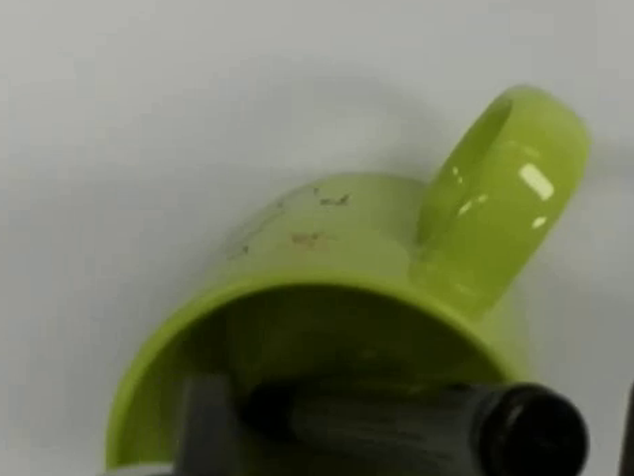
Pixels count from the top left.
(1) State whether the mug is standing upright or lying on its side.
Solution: Lying on its side
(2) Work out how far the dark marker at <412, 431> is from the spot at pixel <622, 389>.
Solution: They're about 114 millimeters apart.
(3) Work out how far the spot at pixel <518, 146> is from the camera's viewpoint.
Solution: Looks like 181 millimeters.
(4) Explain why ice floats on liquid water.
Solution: Ice floats because water expands as it freezes, making ice less dense than liquid water.
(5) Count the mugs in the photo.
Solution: One mug
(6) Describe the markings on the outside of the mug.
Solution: The outside has a few small, blurry dark and reddish marks.
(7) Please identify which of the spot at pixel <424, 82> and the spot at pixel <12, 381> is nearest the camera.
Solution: Should be the spot at pixel <424, 82>.
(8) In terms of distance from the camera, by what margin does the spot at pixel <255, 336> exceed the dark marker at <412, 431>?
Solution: By about 85 millimeters.
